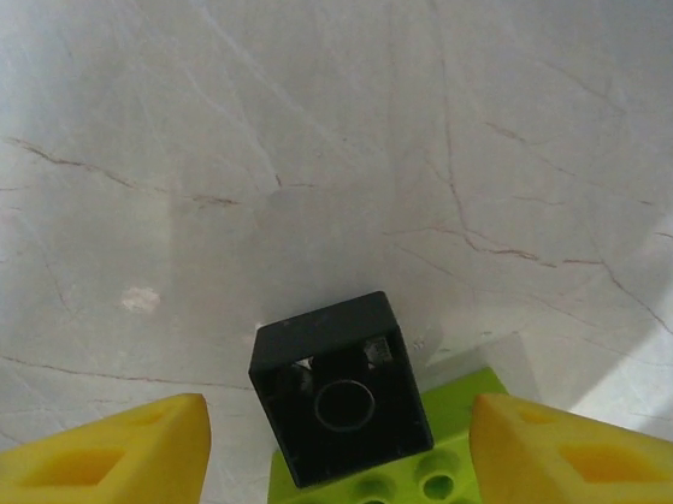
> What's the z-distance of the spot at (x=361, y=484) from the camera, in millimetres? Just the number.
112
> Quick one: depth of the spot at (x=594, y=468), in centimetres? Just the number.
7.1
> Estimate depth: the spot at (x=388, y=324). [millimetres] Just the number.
97
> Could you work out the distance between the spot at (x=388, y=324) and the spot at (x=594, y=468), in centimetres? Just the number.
4.2
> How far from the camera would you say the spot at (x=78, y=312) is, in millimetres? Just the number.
114
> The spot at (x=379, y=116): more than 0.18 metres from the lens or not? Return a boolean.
false
